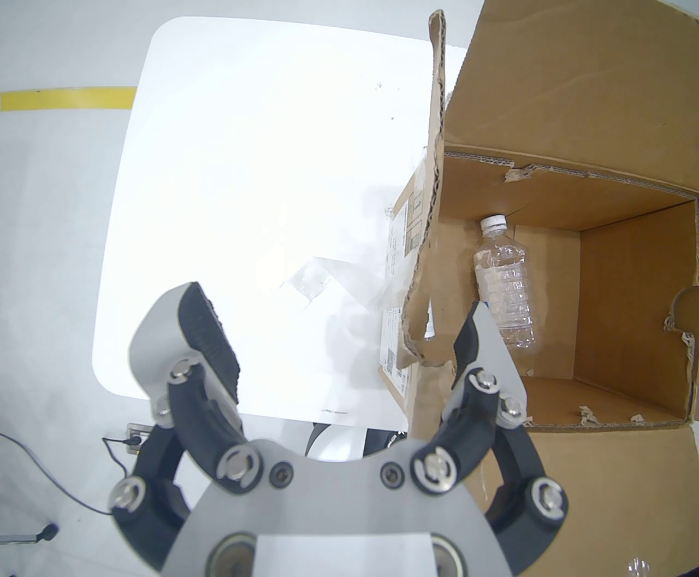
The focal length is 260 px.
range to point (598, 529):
18.5 cm
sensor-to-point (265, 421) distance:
93.3 cm
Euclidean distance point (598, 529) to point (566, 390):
16.2 cm
